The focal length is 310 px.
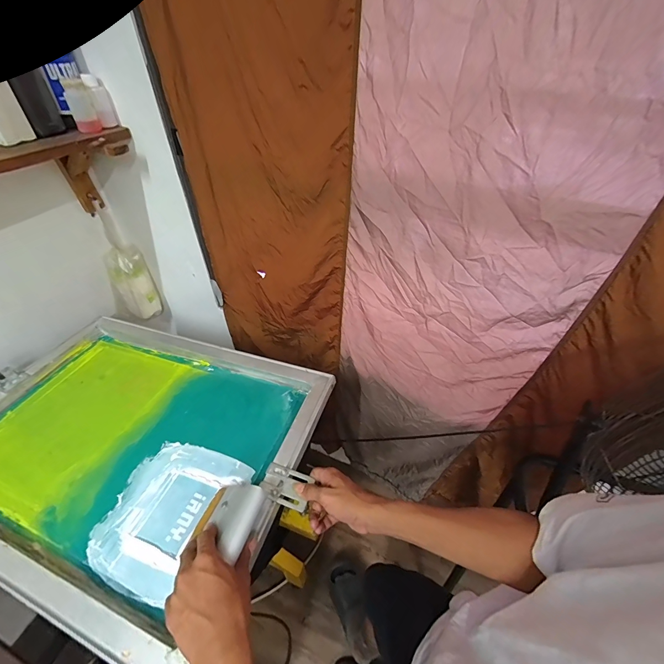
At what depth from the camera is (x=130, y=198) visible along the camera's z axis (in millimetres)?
881

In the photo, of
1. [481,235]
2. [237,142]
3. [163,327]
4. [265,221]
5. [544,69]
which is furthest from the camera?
[163,327]

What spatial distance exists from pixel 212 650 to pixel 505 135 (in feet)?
2.17

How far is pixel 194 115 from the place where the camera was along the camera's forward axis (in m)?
0.63

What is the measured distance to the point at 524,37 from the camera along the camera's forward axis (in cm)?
35.9

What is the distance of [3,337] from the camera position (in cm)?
77.3

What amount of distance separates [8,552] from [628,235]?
0.96 m

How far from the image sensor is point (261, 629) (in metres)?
1.03

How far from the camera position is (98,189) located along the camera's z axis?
2.826ft

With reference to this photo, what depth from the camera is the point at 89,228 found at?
889 mm

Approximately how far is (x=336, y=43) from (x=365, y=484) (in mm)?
1379

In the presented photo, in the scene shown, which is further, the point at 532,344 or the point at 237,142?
the point at 237,142

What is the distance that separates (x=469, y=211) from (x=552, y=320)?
0.23 metres

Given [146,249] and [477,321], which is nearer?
[477,321]

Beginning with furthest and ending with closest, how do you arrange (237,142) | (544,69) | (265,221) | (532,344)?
(265,221) → (237,142) → (532,344) → (544,69)

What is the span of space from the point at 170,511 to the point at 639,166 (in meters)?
0.80

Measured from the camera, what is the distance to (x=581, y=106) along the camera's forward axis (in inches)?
15.57

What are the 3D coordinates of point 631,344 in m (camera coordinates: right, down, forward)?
(0.456, 0.020, 0.478)

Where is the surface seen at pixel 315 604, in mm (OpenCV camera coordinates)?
(-57, 928, 1070)

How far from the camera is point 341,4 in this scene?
1.423ft

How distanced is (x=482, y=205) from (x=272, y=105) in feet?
1.32

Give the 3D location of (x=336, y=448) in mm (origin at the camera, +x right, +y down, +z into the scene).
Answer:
(18, 458, 1236)

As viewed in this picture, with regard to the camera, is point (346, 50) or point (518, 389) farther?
point (518, 389)
